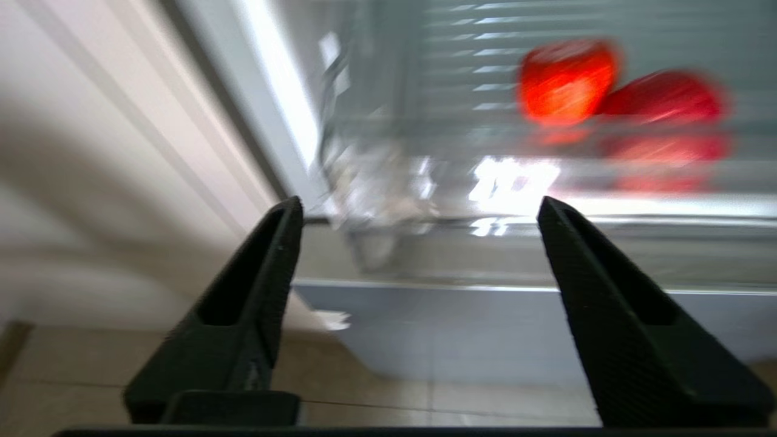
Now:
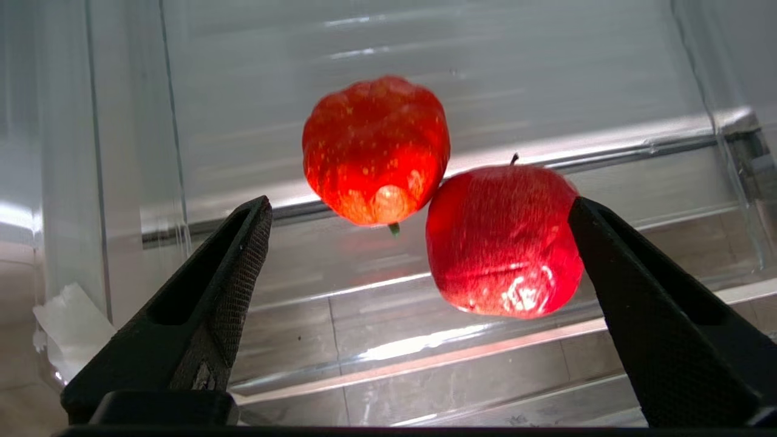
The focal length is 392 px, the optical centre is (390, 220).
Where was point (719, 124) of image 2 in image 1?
out of view
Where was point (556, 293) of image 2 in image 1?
moved
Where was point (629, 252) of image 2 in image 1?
on the gripper
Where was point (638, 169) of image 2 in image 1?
out of view
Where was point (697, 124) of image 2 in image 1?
out of view
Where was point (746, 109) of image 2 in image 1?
out of view
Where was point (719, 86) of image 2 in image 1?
out of view
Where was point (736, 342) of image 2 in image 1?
on the gripper
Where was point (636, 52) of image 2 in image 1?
out of view
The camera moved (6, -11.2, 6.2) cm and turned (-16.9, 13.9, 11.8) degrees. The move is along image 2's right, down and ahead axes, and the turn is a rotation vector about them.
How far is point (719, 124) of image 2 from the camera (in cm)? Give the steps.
In image 1: out of view, so can't triangulate
Depth ≈ 27.4 cm
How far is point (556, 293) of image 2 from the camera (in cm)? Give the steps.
In image 1: it moved, so can't triangulate
Depth ≈ 17.1 cm
